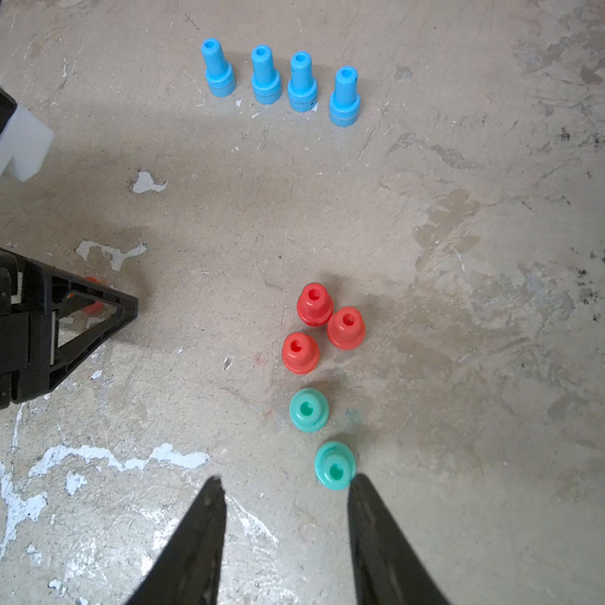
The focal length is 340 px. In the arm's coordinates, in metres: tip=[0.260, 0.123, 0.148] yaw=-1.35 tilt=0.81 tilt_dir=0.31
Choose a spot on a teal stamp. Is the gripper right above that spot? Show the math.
Teal stamp: at (334, 465)
Spot straight below the gripper: (306, 458)
Offset right in the image ≈ 0.018 m
Offset up in the image ≈ -0.001 m
Image right, in the arm's axes = (cos(yaw), sin(yaw)) = (cos(-1.35), sin(-1.35)) = (0.219, -0.976)
Image up, in the arm's axes = (-sin(yaw), cos(yaw)) = (0.976, 0.219)
Move = offset right × image right + offset up × image up = 0.018 × (0.219, -0.976) + (-0.001) × (0.976, 0.219) = (0.003, -0.018) m
New position = tip + move = (0.260, 0.123) + (0.003, -0.018) = (0.263, 0.105) m
Distance to move = √(0.003² + (-0.018)²) = 0.018 m
Lined up (within 0.02 m)? 0.018 < 0.02, so yes
